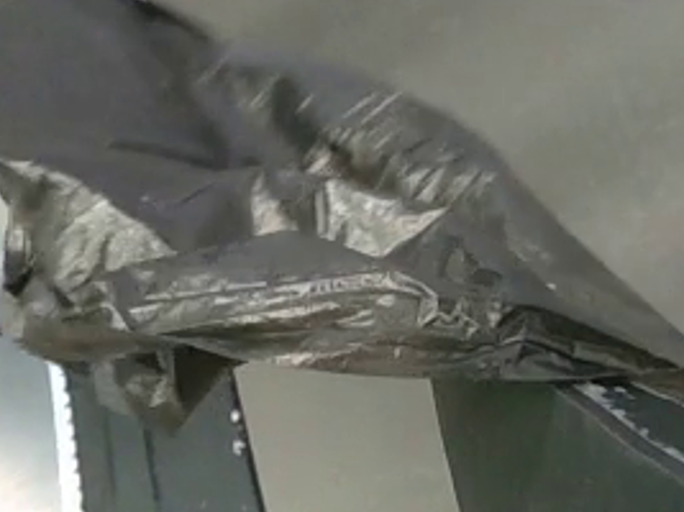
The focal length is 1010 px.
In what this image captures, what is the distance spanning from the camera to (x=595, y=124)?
49.1cm

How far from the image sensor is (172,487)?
0.55m

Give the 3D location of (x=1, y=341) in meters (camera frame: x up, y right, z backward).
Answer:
(-0.059, -0.230, -0.660)

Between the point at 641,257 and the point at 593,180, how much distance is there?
0.143ft

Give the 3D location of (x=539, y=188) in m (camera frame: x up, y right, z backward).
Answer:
(0.033, 0.091, -0.497)

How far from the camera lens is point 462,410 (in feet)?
0.47

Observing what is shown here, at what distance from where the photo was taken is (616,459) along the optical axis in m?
0.10

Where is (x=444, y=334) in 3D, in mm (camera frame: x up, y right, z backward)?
(-8, 11, -113)

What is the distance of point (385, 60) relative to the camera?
1.869ft

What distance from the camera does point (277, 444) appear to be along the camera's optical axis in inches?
20.61

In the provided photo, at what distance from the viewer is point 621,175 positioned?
0.48 metres

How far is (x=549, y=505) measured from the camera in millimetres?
115

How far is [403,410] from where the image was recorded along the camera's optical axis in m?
0.49
